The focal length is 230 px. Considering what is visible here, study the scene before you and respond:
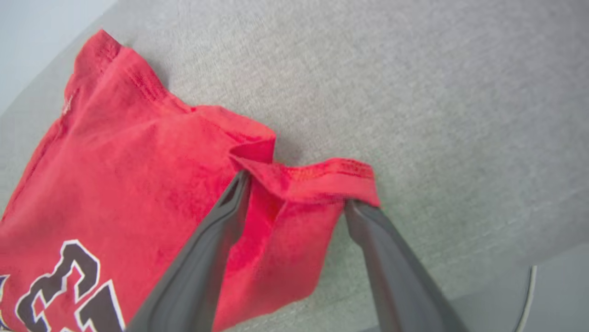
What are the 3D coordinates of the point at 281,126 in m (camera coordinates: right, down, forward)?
(-0.007, -0.024, 0.141)

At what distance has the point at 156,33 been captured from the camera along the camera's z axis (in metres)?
0.223

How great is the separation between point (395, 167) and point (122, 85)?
21.6 cm

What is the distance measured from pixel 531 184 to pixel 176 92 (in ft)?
0.746

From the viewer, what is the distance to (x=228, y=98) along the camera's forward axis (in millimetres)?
160

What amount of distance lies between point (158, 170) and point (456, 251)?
18.0 cm

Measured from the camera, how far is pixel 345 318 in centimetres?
10.8

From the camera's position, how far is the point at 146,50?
0.219m

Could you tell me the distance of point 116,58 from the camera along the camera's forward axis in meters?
0.196

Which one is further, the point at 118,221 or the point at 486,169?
the point at 118,221

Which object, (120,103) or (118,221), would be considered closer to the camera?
(118,221)

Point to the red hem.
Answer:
[322, 173]

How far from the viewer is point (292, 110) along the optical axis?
5.58 inches

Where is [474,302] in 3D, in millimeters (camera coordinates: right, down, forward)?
(78, 60, 92)

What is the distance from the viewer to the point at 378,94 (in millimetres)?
126

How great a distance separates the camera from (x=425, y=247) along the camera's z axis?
3.96 inches

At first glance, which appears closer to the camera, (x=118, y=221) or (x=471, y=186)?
(x=471, y=186)

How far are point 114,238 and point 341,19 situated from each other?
8.66 inches
